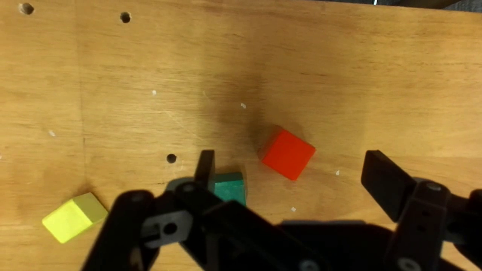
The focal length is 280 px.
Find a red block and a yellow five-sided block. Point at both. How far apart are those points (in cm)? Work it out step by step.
Red block: pixel (287, 153), depth: about 23.9 cm
Yellow five-sided block: pixel (83, 211), depth: about 23.9 cm
Offset across the image: about 18.3 cm
Depth offset = 23.9 - 23.9 = 0.0 cm
Distance = sqrt(offset across the image^2 + depth offset^2) = sqrt(18.3^2 + 0.0^2) = 18.3 cm
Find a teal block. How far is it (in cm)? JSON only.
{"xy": [230, 191], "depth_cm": 24.4}
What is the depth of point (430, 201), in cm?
10.1
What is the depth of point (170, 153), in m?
0.264
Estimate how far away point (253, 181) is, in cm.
27.6
